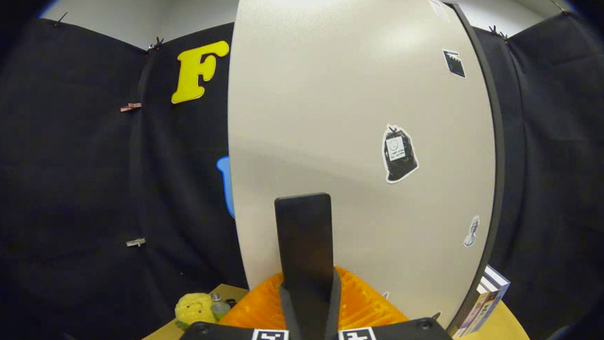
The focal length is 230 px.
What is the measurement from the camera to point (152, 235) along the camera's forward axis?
83.7cm

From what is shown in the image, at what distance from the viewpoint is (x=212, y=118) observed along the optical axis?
78.4cm

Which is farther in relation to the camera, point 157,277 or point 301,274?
point 157,277

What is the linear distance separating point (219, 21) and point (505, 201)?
4.779 ft

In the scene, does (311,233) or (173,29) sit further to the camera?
(173,29)

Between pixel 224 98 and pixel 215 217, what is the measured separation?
1.665 ft

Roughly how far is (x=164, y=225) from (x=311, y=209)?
98.4cm

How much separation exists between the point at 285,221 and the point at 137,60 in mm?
1291

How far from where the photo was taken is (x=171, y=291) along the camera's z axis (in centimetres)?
79.8

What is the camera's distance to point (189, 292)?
2.670 ft

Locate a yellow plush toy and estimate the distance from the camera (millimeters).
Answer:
(194, 308), 517 millimeters

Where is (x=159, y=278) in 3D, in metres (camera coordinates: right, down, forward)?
(-0.677, 0.571, 0.797)

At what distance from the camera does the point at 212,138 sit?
31.05 inches

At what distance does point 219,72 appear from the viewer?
2.526ft

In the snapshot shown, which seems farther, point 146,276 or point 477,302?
point 146,276

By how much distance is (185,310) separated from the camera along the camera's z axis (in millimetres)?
503

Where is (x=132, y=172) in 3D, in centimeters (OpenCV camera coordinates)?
(-75.0, 0.8, 80.4)

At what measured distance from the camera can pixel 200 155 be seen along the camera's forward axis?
0.802 m
